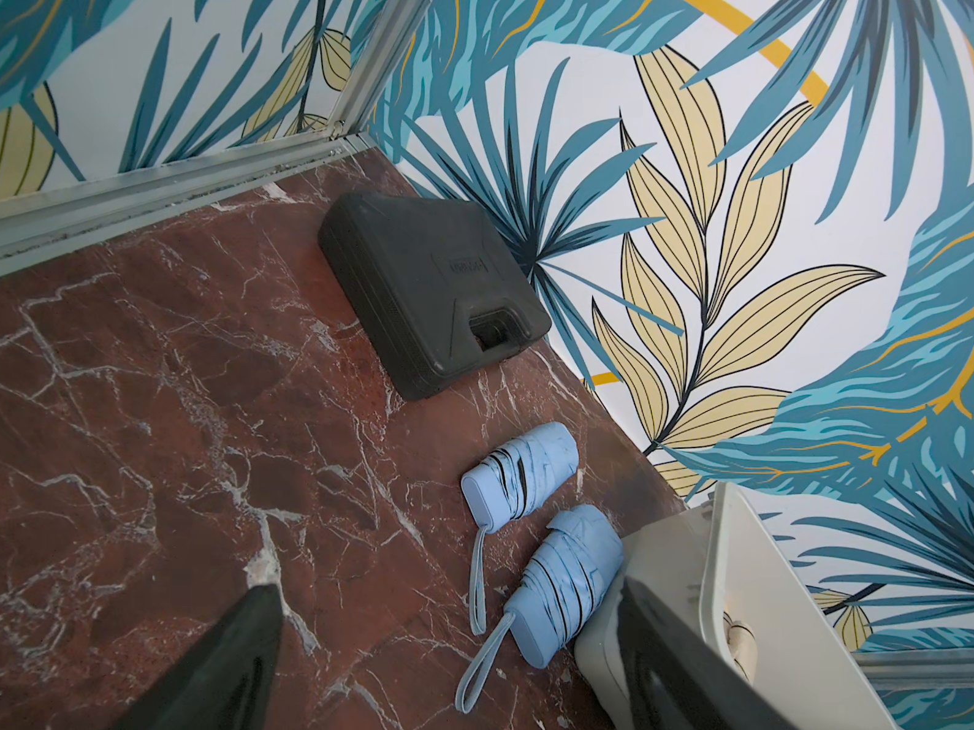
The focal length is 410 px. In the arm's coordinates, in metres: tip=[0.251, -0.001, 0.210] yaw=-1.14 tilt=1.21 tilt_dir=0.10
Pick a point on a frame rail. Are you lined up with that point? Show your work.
Frame rail: at (50, 217)
Going straight down, the gripper lands at: (199, 647)
Offset right in the picture: about -0.164 m
Offset up in the picture: about 0.234 m
Picture right, in the arm's axes = (cos(yaw), sin(yaw)) = (cos(-1.14), sin(-1.14)) = (0.418, -0.909)
Picture up, in the arm's axes = (-sin(yaw), cos(yaw)) = (0.909, 0.418)
Move = offset right * picture right + offset up * picture up = -0.164 * (0.418, -0.909) + 0.234 * (0.909, 0.418) = (0.144, 0.247) m
Target = tip + move = (0.251, -0.001) + (0.144, 0.247) = (0.395, 0.246) m
Distance to move = sqrt(0.144^2 + 0.247^2) = 0.286 m
Lined up (within 0.02 m)? 0.286 >= 0.02, so no
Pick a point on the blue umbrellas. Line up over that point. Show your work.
Blue umbrellas: at (527, 471)
Going straight down, the gripper lands at: (199, 647)
Offset right in the picture: about 0.238 m
Offset up in the picture: about 0.140 m
Picture right, in the arm's axes = (cos(yaw), sin(yaw)) = (cos(-1.14), sin(-1.14)) = (0.418, -0.909)
Picture up, in the arm's axes = (-sin(yaw), cos(yaw)) = (0.909, 0.418)
Move = offset right * picture right + offset up * picture up = 0.238 * (0.418, -0.909) + 0.140 * (0.909, 0.418) = (0.227, -0.158) m
Target = tip + move = (0.251, -0.001) + (0.227, -0.158) = (0.478, -0.159) m
Distance to move = sqrt(0.227^2 + (-0.158)^2) = 0.277 m
Lined up before moving (within 0.02 m)? 0.277 >= 0.02, so no
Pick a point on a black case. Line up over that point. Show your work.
Black case: at (425, 287)
Going straight down, the gripper lands at: (199, 647)
Offset right in the picture: about 0.094 m
Offset up in the picture: about 0.264 m
Picture right, in the arm's axes = (cos(yaw), sin(yaw)) = (cos(-1.14), sin(-1.14)) = (0.418, -0.909)
Picture up, in the arm's axes = (-sin(yaw), cos(yaw)) = (0.909, 0.418)
Move = offset right * picture right + offset up * picture up = 0.094 * (0.418, -0.909) + 0.264 * (0.909, 0.418) = (0.279, 0.025) m
Target = tip + move = (0.251, -0.001) + (0.279, 0.025) = (0.530, 0.024) m
Distance to move = sqrt(0.279^2 + 0.025^2) = 0.280 m
Lined up before moving (within 0.02 m)? 0.280 >= 0.02, so no
